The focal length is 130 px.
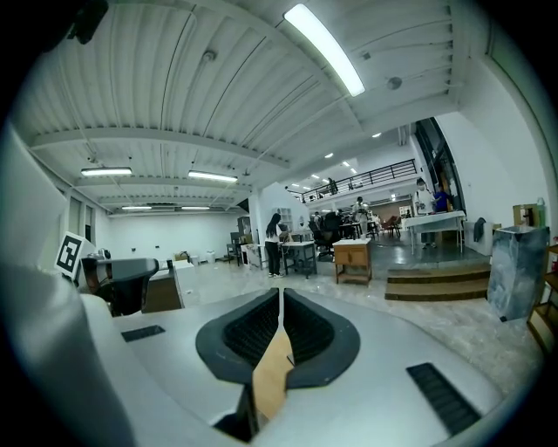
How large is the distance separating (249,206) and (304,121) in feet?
11.563

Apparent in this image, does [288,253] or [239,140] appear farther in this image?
[288,253]

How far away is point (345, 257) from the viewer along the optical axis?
2089 mm

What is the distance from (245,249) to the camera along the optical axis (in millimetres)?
4296

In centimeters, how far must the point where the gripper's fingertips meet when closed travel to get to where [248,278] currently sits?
352.2

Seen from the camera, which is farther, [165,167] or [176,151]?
[165,167]

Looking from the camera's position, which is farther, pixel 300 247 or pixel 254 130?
pixel 300 247

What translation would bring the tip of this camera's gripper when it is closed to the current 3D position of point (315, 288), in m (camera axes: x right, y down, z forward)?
(0.627, 1.112, 2.120)

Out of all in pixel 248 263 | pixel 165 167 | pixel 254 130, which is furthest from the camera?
pixel 248 263

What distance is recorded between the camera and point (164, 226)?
457.9 cm

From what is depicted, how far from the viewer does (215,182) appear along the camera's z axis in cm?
377.2

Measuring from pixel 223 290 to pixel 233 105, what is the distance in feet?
11.132

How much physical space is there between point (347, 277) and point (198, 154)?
382.7cm

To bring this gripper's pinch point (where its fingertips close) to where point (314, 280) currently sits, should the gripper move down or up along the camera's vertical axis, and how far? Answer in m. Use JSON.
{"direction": "down", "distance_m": 1.112}

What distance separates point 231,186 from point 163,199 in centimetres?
278.2

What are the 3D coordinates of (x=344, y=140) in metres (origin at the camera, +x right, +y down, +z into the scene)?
(1.240, -1.632, 2.169)

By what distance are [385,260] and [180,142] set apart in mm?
4181

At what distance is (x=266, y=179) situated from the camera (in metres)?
3.987

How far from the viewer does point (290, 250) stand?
3475 mm

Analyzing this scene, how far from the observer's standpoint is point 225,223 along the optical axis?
19.573ft

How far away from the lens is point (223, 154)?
2.543m

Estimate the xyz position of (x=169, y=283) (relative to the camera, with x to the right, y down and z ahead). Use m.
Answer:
(-1.262, 0.663, 1.152)

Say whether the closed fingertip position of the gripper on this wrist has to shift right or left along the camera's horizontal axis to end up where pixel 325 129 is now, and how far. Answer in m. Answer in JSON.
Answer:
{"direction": "right", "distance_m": 0.847}

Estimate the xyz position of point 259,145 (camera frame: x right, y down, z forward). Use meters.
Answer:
(-0.445, -1.620, 2.433)

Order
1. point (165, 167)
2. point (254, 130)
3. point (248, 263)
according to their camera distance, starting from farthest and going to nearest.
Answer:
point (248, 263), point (165, 167), point (254, 130)

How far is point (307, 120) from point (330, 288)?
2.841 metres

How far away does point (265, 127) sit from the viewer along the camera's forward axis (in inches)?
76.56
